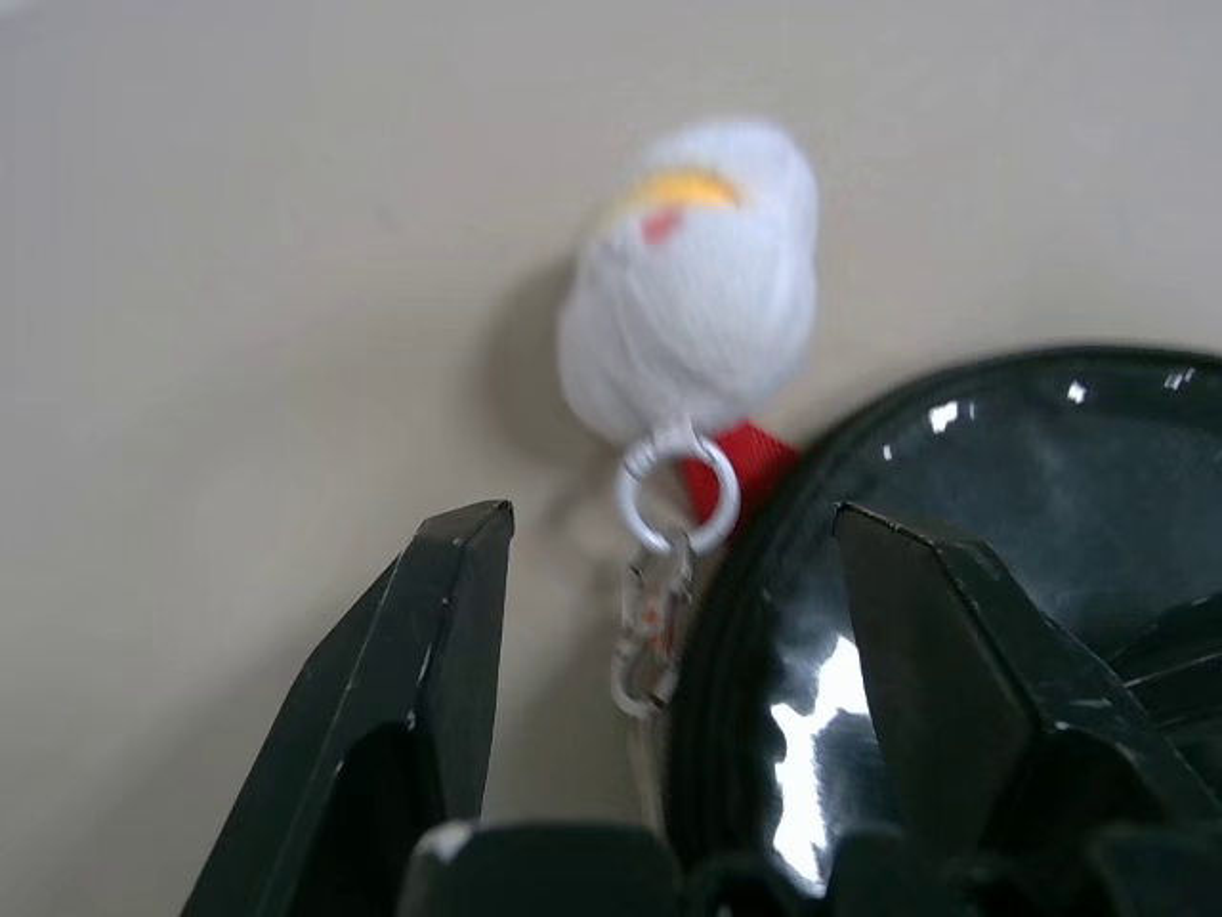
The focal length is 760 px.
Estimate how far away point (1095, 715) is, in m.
0.062
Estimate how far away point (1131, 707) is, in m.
0.064
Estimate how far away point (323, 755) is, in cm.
6.0
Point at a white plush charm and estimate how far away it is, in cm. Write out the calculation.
Location: (690, 310)
Edges: (575, 281), (814, 281)
Apparent size = 814 − 575 = 239 px
Real size ≈ 4.2 cm
Depth = focal length × real size / apparent size = 760 × 4.2 / 239 = 13.4 cm
